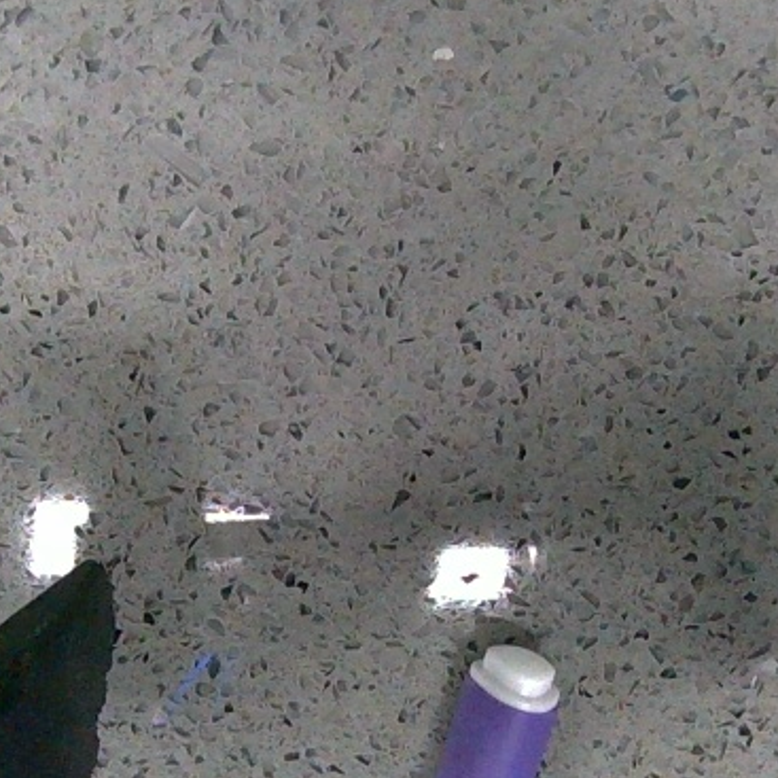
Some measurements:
Q: Is the purple pen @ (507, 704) to the gripper's left or to its right?
A: Right
Q: What advance is still needed to bring the fingertips level with the purple pen?
A: Approx. 0.4 in
